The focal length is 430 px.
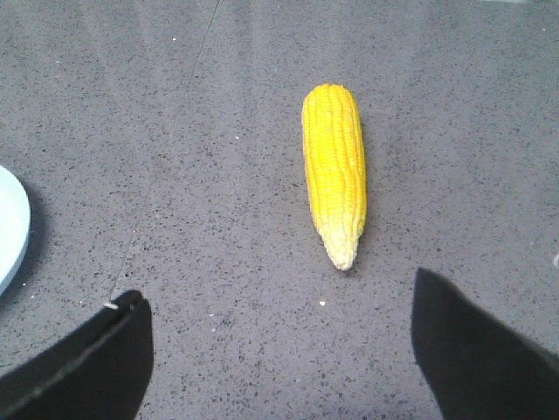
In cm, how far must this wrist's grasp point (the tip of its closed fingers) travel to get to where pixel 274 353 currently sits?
17.5

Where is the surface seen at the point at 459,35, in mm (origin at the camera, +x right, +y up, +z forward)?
(225, 202, 533)

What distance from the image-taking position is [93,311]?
0.969 ft

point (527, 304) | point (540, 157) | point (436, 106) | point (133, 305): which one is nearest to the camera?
point (133, 305)

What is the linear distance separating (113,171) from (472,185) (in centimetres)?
31.2

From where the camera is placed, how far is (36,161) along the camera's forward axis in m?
0.385

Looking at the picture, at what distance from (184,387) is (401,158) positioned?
0.262 meters

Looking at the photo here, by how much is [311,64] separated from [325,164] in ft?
0.671

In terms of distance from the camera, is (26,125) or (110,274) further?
(26,125)

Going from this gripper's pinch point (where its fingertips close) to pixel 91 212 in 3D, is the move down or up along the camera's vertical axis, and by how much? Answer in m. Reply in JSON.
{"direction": "up", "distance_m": 0.022}

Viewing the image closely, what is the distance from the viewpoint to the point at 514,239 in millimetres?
338

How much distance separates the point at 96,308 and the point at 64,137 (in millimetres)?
187

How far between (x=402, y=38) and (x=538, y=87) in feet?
0.528

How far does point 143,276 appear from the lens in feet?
1.026

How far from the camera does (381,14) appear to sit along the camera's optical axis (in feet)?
1.851

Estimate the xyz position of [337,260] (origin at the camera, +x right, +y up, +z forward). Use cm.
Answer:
(4.2, -4.1, 29.5)

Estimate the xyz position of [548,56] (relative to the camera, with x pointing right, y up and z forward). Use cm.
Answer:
(31.6, 16.7, 50.6)

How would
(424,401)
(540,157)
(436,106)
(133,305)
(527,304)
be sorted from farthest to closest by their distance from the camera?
(436,106)
(540,157)
(527,304)
(424,401)
(133,305)

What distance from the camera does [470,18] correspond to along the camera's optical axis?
55.9 cm

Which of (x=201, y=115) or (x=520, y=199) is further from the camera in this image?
(x=201, y=115)

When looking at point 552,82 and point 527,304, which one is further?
point 552,82

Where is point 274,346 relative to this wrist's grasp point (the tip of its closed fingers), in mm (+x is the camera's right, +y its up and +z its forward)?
(-4, -63, 165)

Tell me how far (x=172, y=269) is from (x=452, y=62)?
389 mm

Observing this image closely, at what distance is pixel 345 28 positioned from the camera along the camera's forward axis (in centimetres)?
54.1

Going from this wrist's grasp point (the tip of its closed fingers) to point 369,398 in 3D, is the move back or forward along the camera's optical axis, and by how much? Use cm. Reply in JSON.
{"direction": "forward", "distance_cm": 14.5}

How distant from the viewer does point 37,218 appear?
34.5 centimetres

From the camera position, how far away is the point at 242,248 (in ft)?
1.079
